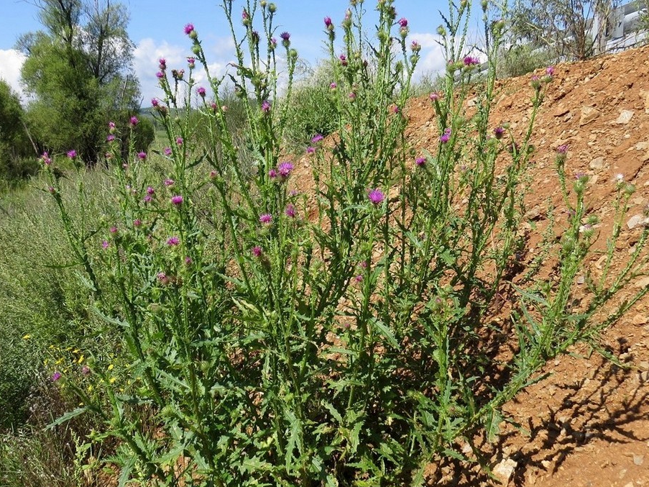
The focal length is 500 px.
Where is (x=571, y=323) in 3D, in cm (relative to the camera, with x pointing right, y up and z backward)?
(102, -33, -216)

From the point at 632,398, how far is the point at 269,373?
1328mm

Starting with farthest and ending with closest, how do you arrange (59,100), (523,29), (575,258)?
(59,100)
(523,29)
(575,258)

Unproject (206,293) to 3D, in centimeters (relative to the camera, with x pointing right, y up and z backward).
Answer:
(-48, -20, -198)

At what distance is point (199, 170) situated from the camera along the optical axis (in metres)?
3.55

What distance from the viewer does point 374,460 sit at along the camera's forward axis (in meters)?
2.07

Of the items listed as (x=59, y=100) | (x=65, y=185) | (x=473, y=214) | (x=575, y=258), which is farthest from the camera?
(x=59, y=100)

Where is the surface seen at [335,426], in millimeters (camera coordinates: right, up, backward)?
(41, -752, -2043)

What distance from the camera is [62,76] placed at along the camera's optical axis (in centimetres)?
1862

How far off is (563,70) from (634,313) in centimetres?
274

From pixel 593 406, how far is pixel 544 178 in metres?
1.76

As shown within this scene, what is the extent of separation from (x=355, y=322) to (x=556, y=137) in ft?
7.38

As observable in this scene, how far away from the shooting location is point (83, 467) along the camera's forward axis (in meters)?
2.19

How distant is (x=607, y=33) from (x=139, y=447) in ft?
27.9

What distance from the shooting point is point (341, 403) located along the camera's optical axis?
2028mm

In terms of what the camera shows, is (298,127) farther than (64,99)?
No

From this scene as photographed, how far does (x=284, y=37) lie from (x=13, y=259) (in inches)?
128

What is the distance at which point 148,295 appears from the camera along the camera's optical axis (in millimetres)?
1892

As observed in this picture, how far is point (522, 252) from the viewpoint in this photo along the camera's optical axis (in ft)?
9.26

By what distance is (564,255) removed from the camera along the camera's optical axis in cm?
167

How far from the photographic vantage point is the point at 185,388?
1.61 metres

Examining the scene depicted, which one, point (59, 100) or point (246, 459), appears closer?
point (246, 459)

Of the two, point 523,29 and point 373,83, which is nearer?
point 373,83
